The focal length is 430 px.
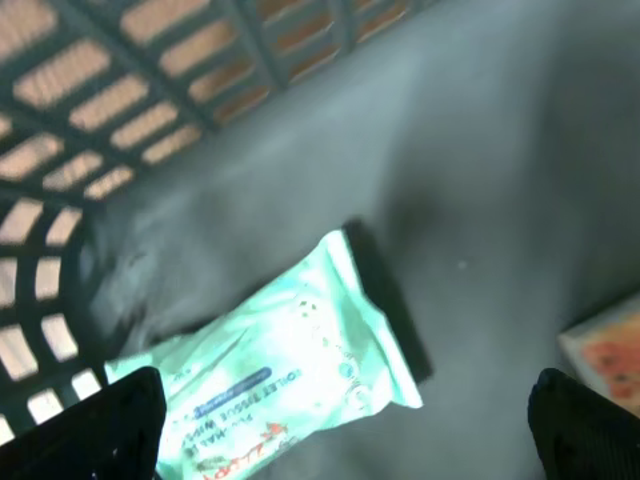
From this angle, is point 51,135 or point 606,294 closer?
point 51,135

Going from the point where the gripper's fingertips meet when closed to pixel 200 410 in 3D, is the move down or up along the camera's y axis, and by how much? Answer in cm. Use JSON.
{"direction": "down", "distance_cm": 3.9}

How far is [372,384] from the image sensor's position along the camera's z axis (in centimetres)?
19.1

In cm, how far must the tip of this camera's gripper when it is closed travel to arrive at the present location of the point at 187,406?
11.8

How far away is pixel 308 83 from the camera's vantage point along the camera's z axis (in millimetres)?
209

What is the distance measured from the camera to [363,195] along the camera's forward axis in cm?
21.5

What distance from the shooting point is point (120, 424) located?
0.276 ft

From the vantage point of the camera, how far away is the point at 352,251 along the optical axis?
215mm

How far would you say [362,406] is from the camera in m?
0.191

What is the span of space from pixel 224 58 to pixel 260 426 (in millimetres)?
151

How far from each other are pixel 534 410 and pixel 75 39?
149mm

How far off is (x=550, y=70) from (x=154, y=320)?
234 mm

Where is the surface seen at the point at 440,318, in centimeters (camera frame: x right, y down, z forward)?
(6.0, 3.8, 21.0)

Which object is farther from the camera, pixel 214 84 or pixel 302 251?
pixel 302 251

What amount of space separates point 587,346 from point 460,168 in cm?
9.9

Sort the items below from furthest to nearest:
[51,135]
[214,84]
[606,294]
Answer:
[606,294], [214,84], [51,135]

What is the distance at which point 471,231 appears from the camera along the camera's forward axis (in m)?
0.209

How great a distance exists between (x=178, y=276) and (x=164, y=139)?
70 millimetres

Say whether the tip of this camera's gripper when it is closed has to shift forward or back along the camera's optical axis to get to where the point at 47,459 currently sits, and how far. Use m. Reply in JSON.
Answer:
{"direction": "back", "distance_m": 0.031}

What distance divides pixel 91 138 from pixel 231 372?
0.109 meters

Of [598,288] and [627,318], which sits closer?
[627,318]

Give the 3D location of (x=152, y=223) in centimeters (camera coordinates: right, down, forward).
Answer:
(-8.4, -0.8, 22.4)

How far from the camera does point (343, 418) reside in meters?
0.191

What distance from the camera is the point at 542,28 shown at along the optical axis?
20.6 cm

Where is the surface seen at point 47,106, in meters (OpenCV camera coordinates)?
(-0.084, -0.041, 0.138)

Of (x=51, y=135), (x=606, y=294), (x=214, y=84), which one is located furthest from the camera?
(x=606, y=294)

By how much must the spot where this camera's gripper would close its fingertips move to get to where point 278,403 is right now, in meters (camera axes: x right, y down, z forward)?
(-0.023, 0.037, 0.094)
